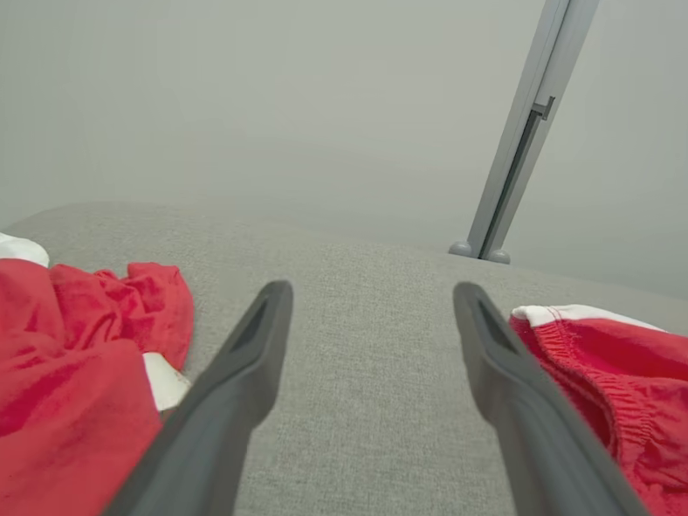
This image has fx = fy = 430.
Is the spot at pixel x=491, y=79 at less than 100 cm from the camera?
yes
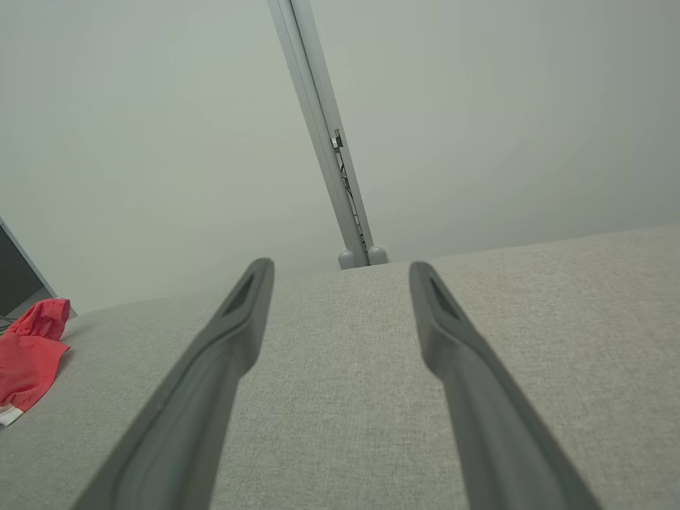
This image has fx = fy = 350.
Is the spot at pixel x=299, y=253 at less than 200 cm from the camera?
yes
